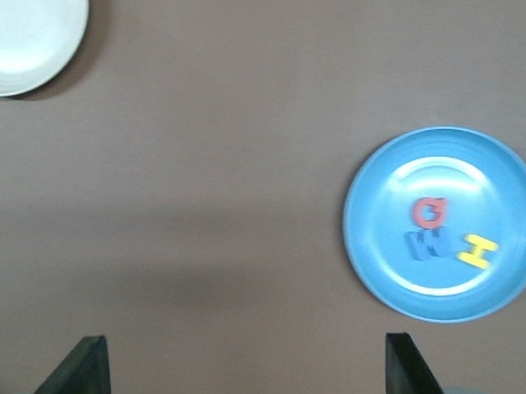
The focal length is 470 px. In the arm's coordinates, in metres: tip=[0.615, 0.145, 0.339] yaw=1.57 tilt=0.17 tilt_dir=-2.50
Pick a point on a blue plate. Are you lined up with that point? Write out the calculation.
Blue plate: at (510, 191)
Where the gripper would land: (298, 231)
Error right in the image ~ 0.218 m
Error up in the image ~ 0.041 m
Image right, in the arm's axes = (cos(yaw), sin(yaw)) = (cos(1.57), sin(1.57)) = (0.001, 1.000)
Image up, in the arm's axes = (-sin(yaw), cos(yaw)) = (-1.000, 0.001)
Move = error right * image right + error up * image up = 0.218 * (0.001, 1.000) + 0.041 * (-1.000, 0.001) = (-0.041, 0.218) m
Target = tip + move = (0.615, 0.145) + (-0.041, 0.218) = (0.574, 0.363) m
Distance to move = sqrt((-0.041)**2 + 0.218**2) = 0.222 m
Lined up (within 0.02 m)? 0.222 >= 0.02, so no
